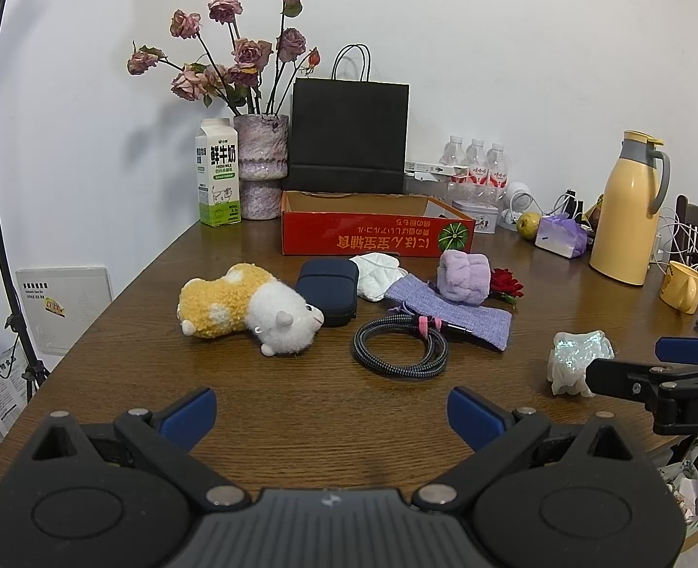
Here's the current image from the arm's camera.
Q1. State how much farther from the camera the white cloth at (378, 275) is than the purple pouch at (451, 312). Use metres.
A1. 0.076 m

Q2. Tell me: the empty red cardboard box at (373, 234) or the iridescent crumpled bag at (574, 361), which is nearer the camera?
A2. The iridescent crumpled bag

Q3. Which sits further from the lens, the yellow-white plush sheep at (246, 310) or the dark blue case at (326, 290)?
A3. The dark blue case

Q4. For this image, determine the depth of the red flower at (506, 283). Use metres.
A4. 0.461 m

